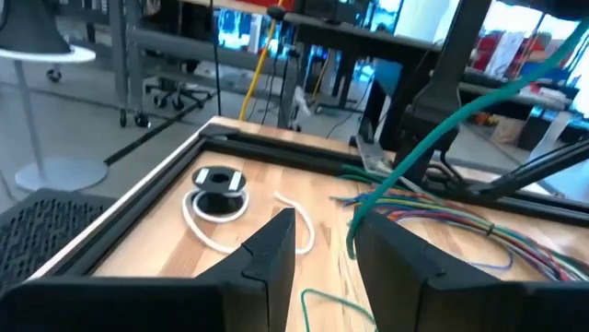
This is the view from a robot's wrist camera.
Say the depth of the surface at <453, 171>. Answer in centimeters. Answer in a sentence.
The surface at <453, 171> sits 53.2 centimeters from the camera.
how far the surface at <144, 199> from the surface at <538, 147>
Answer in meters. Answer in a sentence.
The real-world distance between the surface at <144, 199> and the surface at <538, 147> is approximately 4.632 meters.
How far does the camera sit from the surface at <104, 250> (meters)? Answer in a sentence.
The distance between the lens and the surface at <104, 250> is 0.277 meters.
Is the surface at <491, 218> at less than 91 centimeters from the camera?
yes
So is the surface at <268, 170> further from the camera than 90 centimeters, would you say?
no
